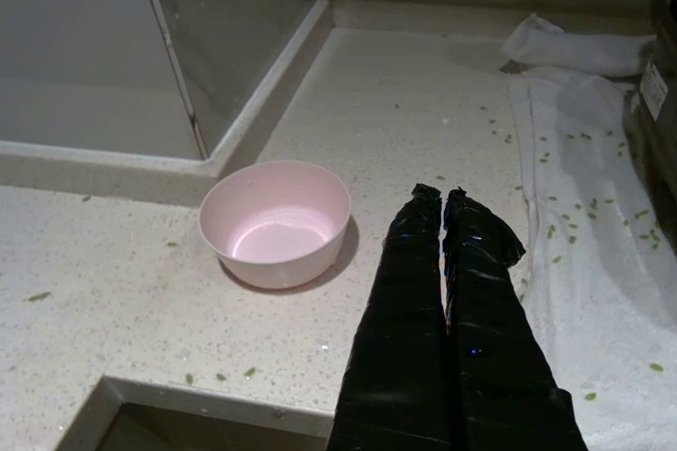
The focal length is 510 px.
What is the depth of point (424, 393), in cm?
7.8
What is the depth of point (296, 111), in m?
0.576
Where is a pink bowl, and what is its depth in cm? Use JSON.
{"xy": [277, 207], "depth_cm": 44.5}
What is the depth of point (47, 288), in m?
0.393
